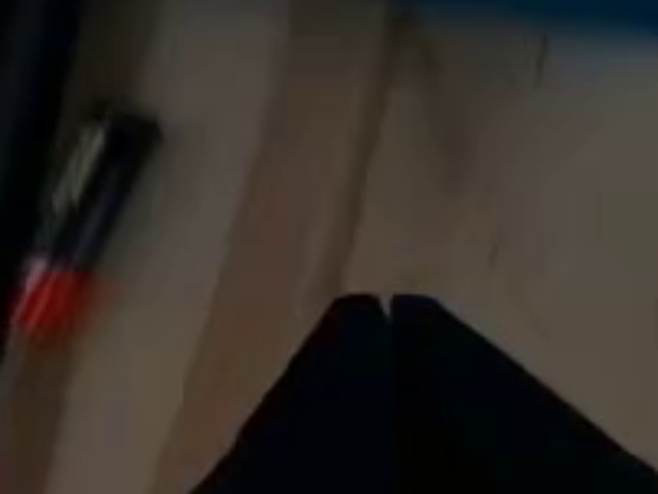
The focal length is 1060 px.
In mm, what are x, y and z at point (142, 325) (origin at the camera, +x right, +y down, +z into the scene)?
(-37, 15, 213)

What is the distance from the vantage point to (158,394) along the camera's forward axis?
0.21 metres

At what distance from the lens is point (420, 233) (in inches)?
8.00

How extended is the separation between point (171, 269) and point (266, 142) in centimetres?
3.2

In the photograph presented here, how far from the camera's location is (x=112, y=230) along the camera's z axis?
212mm

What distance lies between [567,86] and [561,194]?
0.02 m

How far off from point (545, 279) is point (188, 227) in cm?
6.9

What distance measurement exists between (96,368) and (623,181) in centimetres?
10.9

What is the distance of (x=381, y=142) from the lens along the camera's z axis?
8.00 inches

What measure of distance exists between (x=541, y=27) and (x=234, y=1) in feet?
0.20

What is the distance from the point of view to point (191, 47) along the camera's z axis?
20.7 cm

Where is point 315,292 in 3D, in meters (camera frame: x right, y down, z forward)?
(-0.003, 0.009, 0.207)

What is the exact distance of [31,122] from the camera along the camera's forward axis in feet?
0.69

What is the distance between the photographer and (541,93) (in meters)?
0.20

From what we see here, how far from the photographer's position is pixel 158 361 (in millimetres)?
212

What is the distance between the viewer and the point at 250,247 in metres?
0.21

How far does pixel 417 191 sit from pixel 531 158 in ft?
0.07

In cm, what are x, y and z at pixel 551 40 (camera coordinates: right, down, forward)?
(4.1, -3.9, 19.7)
